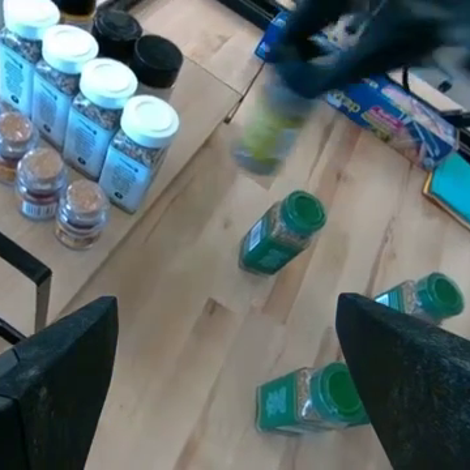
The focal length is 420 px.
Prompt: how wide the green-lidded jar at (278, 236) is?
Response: 5.2 cm.

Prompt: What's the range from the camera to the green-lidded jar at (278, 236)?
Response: 41.5 cm.

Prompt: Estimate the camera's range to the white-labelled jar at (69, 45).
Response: 34.1 cm.

